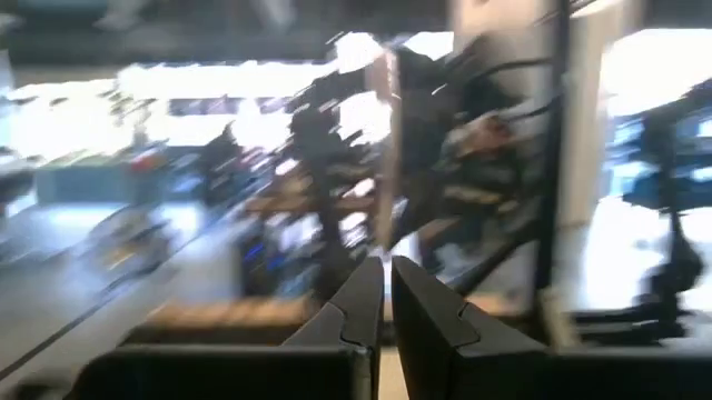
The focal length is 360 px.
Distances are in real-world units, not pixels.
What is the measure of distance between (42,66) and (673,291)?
4.964m

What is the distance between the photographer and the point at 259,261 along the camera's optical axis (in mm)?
2486

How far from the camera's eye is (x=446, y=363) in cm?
6.0

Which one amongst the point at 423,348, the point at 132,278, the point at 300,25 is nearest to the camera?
the point at 423,348

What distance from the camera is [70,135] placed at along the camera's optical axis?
3.574m

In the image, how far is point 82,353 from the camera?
2.046 metres

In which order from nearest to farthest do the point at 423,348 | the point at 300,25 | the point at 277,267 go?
the point at 423,348, the point at 277,267, the point at 300,25

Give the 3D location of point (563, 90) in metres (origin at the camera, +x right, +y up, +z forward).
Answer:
(0.307, 0.169, 0.535)

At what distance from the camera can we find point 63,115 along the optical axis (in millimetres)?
3562

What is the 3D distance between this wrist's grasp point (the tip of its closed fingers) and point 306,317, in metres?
0.662

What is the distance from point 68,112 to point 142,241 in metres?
1.689

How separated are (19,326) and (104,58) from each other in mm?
2563

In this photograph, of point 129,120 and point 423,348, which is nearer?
point 423,348

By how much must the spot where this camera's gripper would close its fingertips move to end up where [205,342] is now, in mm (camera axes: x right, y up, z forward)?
(-283, -230, 529)

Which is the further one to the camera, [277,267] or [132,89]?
[132,89]

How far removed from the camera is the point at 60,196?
11.464 feet

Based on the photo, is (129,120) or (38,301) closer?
(38,301)

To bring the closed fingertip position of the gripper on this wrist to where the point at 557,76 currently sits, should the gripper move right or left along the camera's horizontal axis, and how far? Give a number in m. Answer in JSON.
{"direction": "right", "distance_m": 0.289}

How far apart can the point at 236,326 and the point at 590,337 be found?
653 millimetres

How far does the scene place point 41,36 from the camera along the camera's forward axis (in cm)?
352.9

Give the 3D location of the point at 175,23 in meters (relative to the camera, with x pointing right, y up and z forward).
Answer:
(-1.782, 1.751, 3.475)

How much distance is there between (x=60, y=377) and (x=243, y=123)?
10.216 ft

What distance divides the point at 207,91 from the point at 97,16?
1.352 metres

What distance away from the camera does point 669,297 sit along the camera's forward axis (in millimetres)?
649

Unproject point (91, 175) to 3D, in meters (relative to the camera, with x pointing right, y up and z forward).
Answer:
(-2.593, 0.277, 3.471)

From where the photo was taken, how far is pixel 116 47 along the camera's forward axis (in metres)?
3.520

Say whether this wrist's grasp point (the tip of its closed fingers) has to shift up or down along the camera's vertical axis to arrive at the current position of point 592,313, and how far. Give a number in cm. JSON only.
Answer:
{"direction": "down", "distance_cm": 19.7}
